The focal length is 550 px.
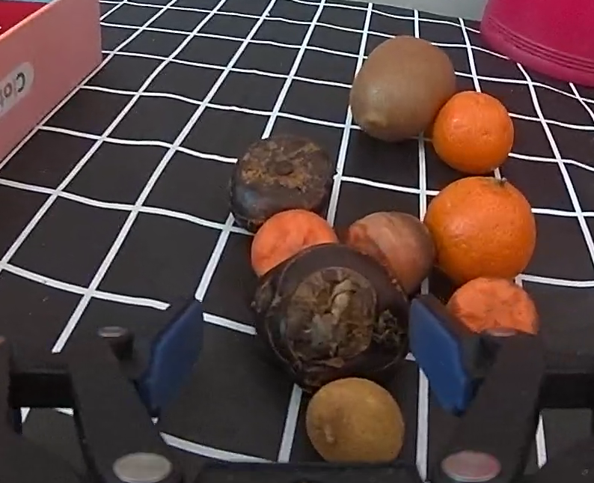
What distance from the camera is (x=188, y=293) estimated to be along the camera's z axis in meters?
0.19

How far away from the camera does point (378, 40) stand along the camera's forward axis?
0.38 metres

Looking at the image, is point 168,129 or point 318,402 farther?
point 168,129

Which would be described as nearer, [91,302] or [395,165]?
[91,302]

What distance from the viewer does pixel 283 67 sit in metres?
0.33

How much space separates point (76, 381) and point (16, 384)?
0.01 metres

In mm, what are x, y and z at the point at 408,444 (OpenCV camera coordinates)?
(32, 60, 153)

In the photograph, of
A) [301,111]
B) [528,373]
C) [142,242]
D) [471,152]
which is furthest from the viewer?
[301,111]

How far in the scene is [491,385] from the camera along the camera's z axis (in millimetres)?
76

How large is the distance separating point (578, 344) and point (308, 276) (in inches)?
4.12

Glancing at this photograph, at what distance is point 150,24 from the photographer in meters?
0.37

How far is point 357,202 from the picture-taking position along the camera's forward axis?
0.776 ft

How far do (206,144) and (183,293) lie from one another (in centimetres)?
9.4

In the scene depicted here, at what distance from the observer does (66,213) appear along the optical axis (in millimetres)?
214

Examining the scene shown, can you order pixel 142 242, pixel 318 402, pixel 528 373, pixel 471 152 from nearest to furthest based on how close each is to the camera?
pixel 528 373 → pixel 318 402 → pixel 142 242 → pixel 471 152

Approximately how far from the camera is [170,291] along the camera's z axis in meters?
0.19

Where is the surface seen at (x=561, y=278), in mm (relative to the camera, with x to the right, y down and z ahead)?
(106, 17, 208)

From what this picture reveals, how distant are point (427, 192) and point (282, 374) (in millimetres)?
117

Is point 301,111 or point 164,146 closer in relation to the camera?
point 164,146

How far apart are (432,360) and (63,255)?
0.14 meters

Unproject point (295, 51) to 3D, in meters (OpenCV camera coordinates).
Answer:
(-0.002, -0.123, 0.349)

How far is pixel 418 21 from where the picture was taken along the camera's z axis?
1.354ft

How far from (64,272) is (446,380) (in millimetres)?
145
